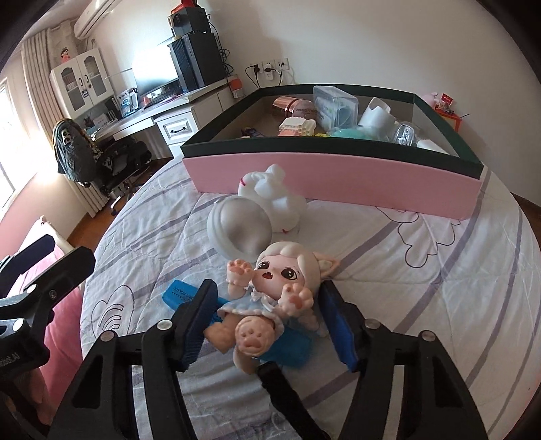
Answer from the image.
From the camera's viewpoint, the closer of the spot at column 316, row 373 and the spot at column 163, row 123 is the spot at column 316, row 373.
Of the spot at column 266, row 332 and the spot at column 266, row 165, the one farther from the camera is the spot at column 266, row 165.
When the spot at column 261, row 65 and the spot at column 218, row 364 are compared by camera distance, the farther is the spot at column 261, row 65.
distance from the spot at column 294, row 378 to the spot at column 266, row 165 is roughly 152 millimeters
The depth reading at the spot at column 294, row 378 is 89 millimeters.
